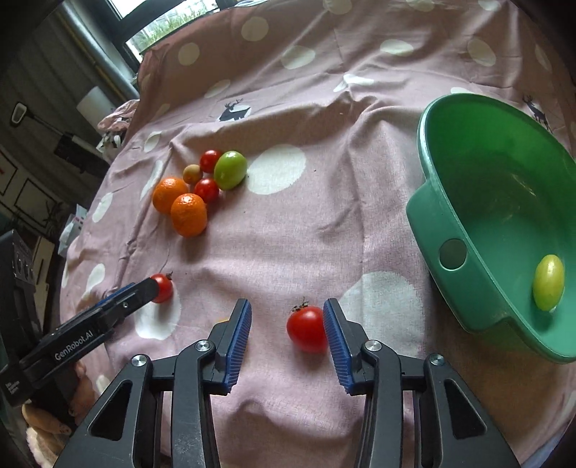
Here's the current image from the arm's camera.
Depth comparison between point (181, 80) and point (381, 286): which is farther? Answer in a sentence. Point (181, 80) is further.
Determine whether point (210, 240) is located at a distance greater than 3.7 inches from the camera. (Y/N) Y
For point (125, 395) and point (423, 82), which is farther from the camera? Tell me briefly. Probably point (423, 82).
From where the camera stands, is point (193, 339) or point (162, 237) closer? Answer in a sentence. The nearer one is point (193, 339).
